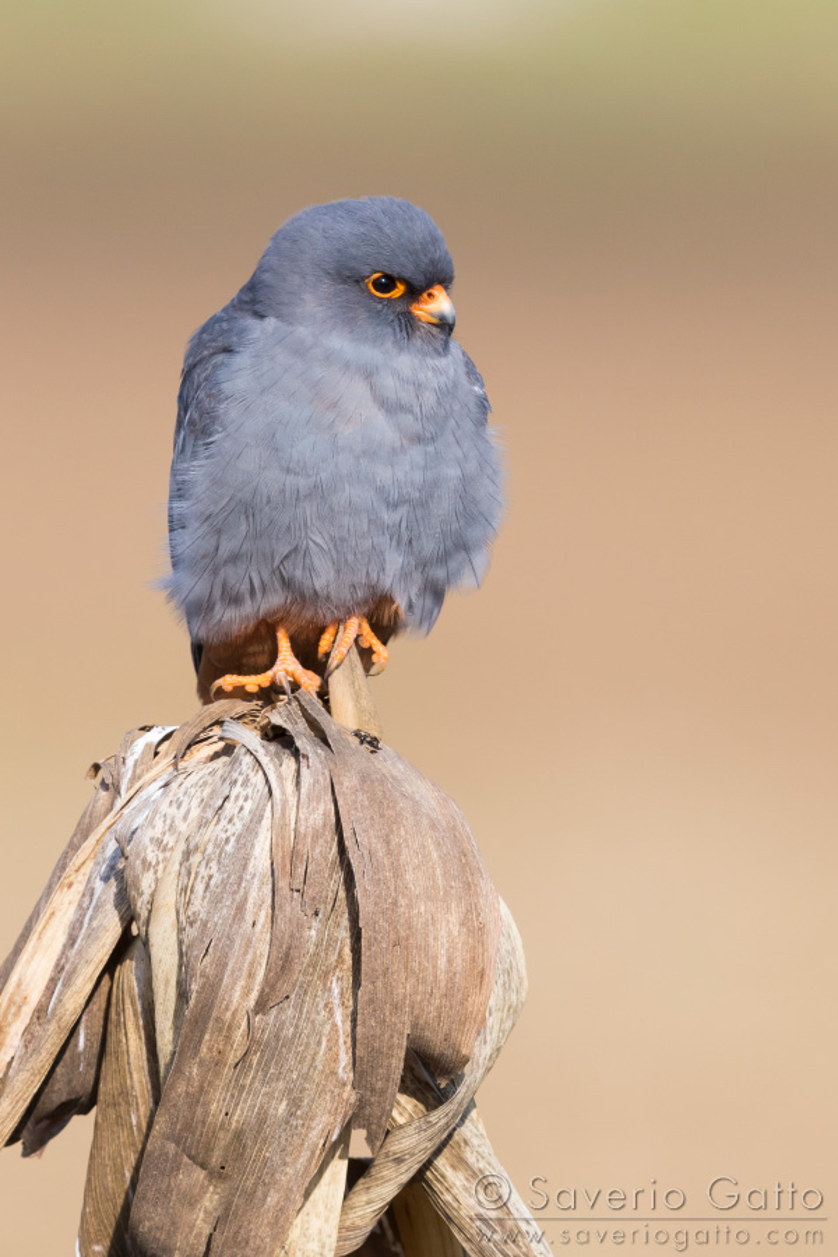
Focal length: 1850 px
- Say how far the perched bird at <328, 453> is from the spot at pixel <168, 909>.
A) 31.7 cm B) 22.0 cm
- B
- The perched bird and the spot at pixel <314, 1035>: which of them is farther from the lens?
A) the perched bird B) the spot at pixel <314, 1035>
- A
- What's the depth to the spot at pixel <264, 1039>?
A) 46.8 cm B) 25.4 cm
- A
